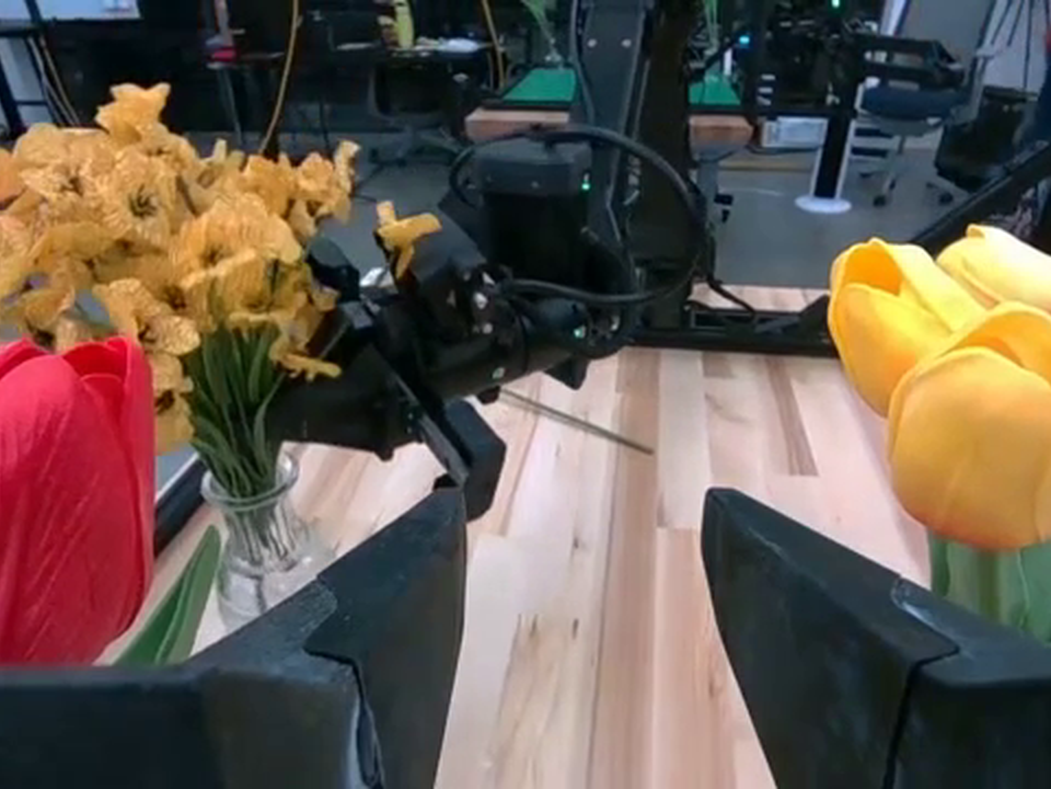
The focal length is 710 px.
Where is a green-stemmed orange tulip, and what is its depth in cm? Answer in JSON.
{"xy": [1001, 406], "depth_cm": 10.2}
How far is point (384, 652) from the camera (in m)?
0.07
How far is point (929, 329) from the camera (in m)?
0.13
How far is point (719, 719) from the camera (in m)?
0.40
